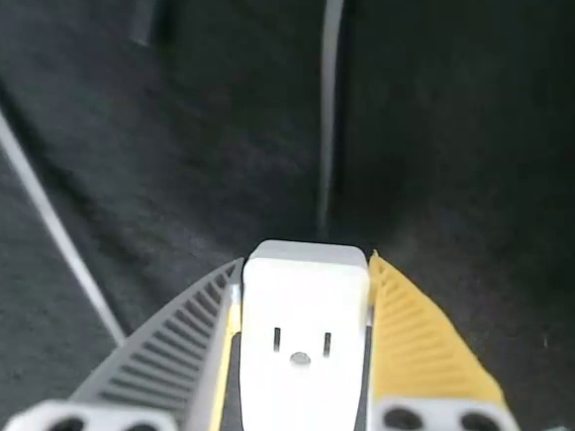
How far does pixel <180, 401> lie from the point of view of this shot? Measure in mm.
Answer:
81
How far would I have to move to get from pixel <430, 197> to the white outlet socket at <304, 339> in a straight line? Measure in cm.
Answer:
5.0
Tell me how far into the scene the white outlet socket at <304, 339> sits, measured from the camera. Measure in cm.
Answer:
11.2
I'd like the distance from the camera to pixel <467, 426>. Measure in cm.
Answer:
7.4
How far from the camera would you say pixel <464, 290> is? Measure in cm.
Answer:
13.5
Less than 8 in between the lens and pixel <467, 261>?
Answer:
yes
